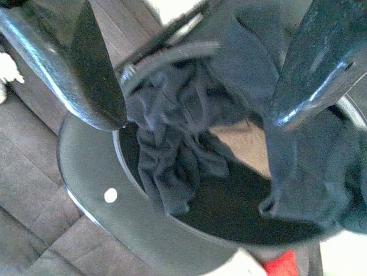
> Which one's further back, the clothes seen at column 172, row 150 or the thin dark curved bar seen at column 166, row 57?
The clothes.
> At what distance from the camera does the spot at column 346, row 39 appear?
0.058 m.
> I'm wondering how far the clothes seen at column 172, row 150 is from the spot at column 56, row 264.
0.843 m.
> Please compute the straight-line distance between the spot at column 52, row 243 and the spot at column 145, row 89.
0.922 m.
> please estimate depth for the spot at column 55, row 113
0.728 m.
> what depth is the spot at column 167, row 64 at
0.221 m.
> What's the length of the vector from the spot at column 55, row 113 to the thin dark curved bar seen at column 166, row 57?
0.648 m.
